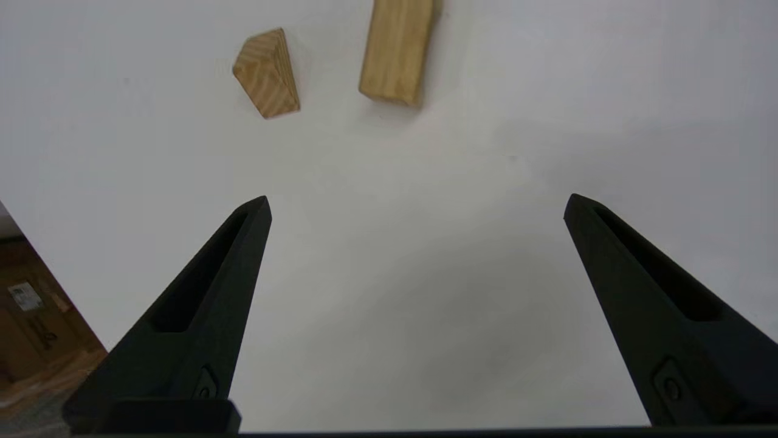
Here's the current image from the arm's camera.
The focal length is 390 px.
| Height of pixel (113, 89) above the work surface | 0.000 metres |
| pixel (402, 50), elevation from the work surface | 0.032 metres |
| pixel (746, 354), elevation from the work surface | 0.148 metres |
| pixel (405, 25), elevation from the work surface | 0.032 metres |
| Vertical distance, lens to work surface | 0.223 metres |
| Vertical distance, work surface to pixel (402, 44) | 0.032 metres |
